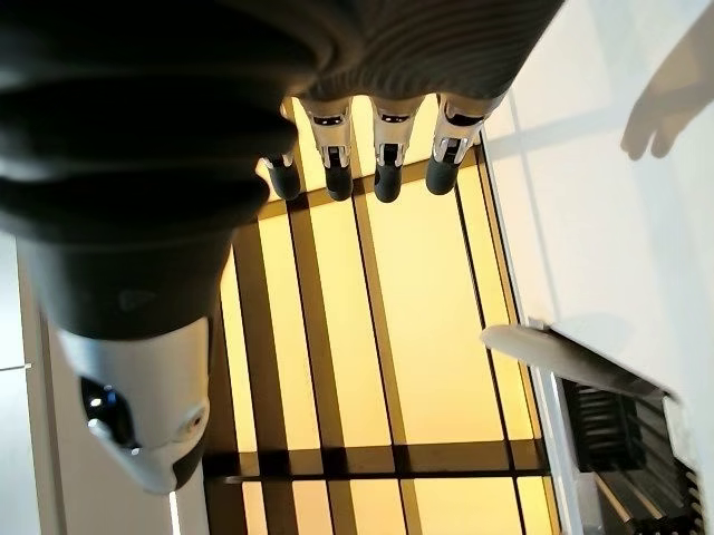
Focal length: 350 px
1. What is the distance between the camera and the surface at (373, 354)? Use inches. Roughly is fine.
around 34 inches
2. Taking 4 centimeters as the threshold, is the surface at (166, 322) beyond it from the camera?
yes
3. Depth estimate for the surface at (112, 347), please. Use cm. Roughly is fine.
around 7 centimeters
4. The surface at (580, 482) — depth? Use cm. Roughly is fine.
around 54 centimeters
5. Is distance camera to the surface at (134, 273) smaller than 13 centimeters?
yes
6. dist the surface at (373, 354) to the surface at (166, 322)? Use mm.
around 810 millimeters
